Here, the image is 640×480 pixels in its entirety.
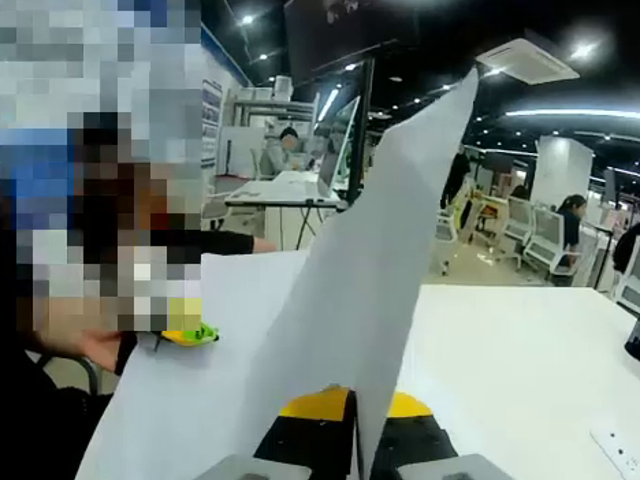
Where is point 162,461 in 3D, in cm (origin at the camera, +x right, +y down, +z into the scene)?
(-15.0, 19.0, 17.0)

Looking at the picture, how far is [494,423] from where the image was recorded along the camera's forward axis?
229 mm

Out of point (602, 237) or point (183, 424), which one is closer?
point (183, 424)

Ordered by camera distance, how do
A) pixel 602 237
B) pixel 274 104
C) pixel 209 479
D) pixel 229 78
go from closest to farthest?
pixel 209 479
pixel 602 237
pixel 229 78
pixel 274 104

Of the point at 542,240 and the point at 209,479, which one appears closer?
the point at 209,479

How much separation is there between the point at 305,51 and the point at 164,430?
38.35 inches

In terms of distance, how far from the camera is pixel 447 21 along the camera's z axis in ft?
6.94

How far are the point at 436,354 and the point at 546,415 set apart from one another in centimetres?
18.5

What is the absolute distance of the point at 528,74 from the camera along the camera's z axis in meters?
2.27

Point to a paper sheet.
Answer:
[394, 270]

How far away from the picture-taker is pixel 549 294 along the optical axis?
57.5 cm

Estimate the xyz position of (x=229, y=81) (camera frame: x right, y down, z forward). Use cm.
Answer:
(-146.5, -245.2, 382.6)

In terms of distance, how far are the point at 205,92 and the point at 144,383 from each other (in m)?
3.80

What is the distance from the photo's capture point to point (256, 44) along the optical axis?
11.331 ft

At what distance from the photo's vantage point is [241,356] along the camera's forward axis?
33.2 centimetres

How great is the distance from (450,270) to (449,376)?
284.6 centimetres

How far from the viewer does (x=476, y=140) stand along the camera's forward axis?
457.6 cm

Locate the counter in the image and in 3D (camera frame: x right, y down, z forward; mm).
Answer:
(531,364), at (321, 190, 323)

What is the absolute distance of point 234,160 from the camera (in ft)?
13.58
